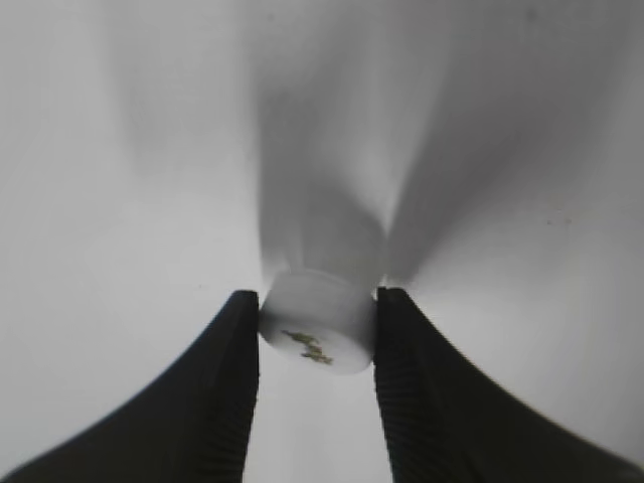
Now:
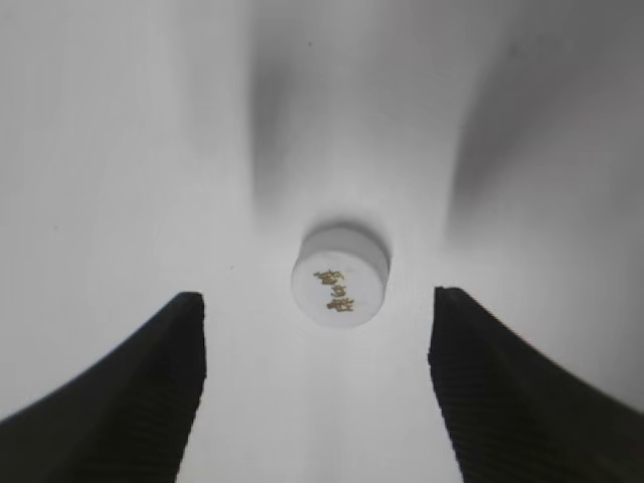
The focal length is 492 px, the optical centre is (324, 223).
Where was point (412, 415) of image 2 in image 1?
hidden
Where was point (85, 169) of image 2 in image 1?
[9, 189]
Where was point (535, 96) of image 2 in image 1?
[560, 79]
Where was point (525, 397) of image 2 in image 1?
on the gripper
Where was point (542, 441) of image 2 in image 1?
on the gripper
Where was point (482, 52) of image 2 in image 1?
[487, 25]
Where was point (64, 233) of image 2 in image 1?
[1, 262]
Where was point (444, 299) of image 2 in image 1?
on the gripper
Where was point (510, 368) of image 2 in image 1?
on the gripper
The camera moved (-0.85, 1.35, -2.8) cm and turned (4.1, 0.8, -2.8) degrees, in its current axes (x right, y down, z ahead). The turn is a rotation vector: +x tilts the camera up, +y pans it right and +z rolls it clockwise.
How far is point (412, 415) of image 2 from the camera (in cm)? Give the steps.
In image 1: hidden, so can't triangulate
Estimated depth ≈ 18.1 cm
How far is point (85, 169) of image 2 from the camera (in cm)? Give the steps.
In image 1: (9, 189)
Lens distortion: small
With the camera's turn undone = (9, 189) rotated by (-4.1, -0.8, 2.8) degrees = (2, 209)
Shift in x = 2 - 85 = -83 px
Pixels from centre = 2 - 324 = -322 px
Depth = (focal length · move right - pixels from centre · move ahead) / shift = (492 · (-0.85) - (-322) · (-2.8)) / (-83) = (-418.2 - 901.6) / (-83) = -1319.8 / (-83) = 15.9 cm
